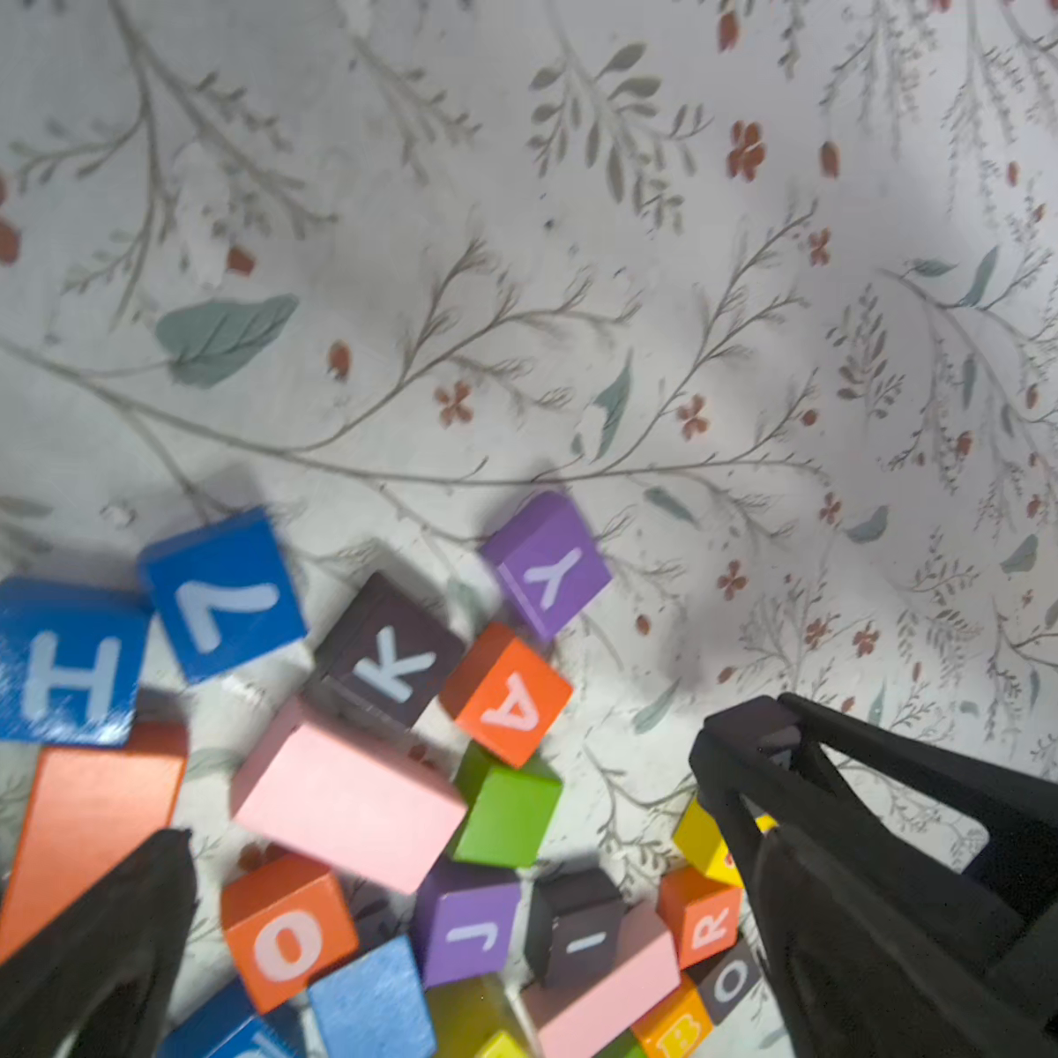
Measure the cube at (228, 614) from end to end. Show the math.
Actual size ≈ 3.1 cm
Opposite edges: (197, 529), (246, 662)
Size in pixels = √((246 - 197)² + (662 - 529)²) = 142 px
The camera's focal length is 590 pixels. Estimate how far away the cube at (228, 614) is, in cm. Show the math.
Distance from the camera = focal length × actual size / size in pixels = 590 × 3.1 / 142 = 12.9 cm
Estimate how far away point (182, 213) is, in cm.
13.2
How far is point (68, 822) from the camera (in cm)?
13.1
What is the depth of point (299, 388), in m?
0.148
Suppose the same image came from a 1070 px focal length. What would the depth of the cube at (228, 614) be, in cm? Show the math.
Distance from the camera = focal length × actual size / size in pixels = 1070 × 3.1 / 142 = 23.4 cm
